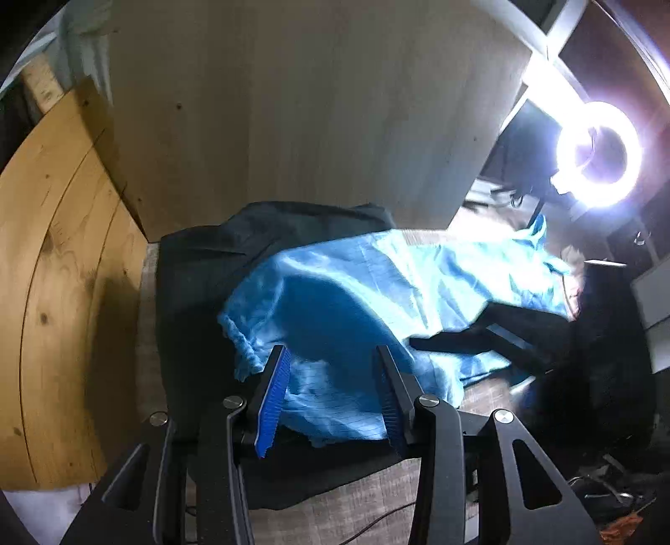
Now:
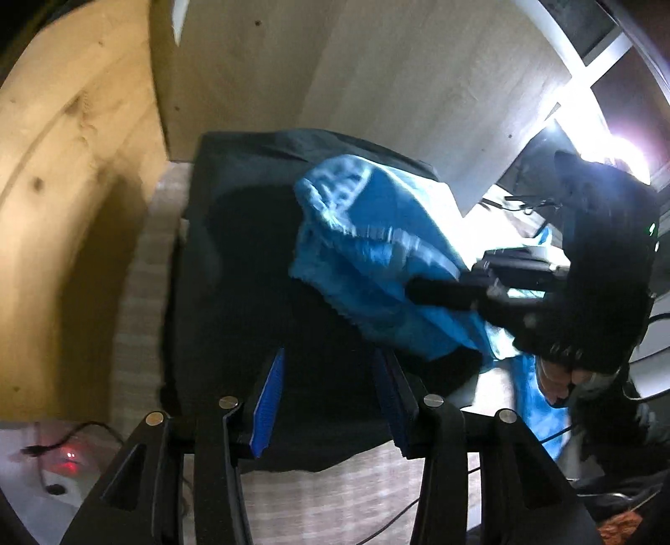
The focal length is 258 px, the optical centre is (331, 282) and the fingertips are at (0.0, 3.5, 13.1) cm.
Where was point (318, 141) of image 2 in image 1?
[255, 225]
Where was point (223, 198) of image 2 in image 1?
[175, 315]
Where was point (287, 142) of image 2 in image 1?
[226, 237]
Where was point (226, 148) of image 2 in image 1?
[173, 260]
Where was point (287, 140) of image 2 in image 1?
[225, 235]
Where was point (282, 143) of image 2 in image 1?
[221, 239]
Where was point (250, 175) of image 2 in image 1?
[194, 287]
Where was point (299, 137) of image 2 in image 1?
[237, 227]
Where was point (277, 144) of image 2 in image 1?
[216, 243]
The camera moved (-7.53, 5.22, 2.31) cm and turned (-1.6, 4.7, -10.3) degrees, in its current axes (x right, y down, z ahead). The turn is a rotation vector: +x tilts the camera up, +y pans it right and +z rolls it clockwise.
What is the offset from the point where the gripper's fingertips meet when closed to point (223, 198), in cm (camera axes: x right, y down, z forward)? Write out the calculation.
In image 1: (175, 315)
Lens distortion: too large to triangulate
Depth by eye ~ 16.4 cm
Right of the camera ~ -7.6 cm
Down from the camera ~ -6.0 cm
From the fingertips = (right, down, depth) - fingertips = (-7.6, -6.0, 16.4) - (0.0, 3.5, 13.1) = (-7.6, -9.5, 3.3) cm
Is that point where the fingertips would close? no
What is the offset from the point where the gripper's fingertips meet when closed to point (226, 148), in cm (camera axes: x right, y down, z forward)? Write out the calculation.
In image 1: (173, 260)
Lens distortion: too large to triangulate
Depth by eye ~ 18.3 cm
Right of the camera ~ -8.8 cm
Down from the camera ~ -11.3 cm
From the fingertips = (right, down, depth) - fingertips = (-8.8, -11.3, 18.3) - (0.0, 3.5, 13.1) = (-8.8, -14.8, 5.2) cm
Is that point where the fingertips would close? no
